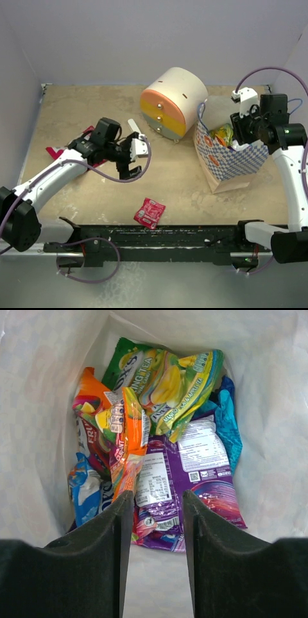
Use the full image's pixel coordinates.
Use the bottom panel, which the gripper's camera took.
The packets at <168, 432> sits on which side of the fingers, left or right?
right
